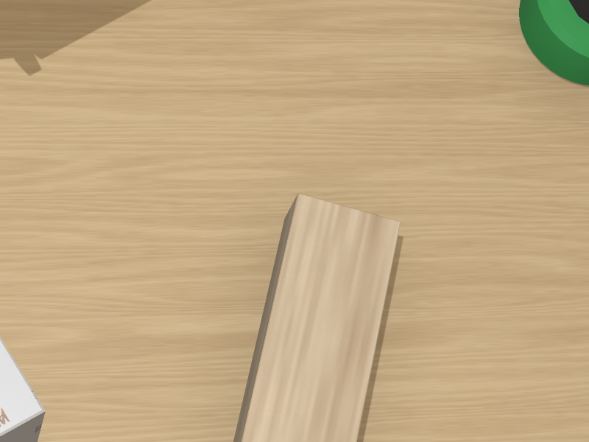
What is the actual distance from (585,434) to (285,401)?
15.9 centimetres

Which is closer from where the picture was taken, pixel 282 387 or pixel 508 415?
pixel 282 387

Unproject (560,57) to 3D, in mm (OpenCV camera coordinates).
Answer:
(138, -85, 895)

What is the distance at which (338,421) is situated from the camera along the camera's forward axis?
782 mm

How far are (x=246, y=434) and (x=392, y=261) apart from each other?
112mm

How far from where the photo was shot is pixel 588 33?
88.5 centimetres

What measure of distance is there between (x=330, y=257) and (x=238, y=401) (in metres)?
0.080

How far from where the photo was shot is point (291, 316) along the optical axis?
79.6 cm

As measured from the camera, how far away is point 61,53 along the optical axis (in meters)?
0.859

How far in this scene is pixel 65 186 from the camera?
32.81 inches

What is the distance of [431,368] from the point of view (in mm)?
837

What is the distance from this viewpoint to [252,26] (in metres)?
0.887

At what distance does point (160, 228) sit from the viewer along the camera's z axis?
0.835 metres

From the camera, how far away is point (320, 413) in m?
0.782

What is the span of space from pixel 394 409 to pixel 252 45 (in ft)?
0.660

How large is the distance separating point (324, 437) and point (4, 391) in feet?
0.764

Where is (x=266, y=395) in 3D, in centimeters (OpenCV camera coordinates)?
(-1.2, 7.9, 78.0)

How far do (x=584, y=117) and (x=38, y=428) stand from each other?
41.3 cm

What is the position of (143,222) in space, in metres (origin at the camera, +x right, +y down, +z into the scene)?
(-0.073, 0.001, 0.835)
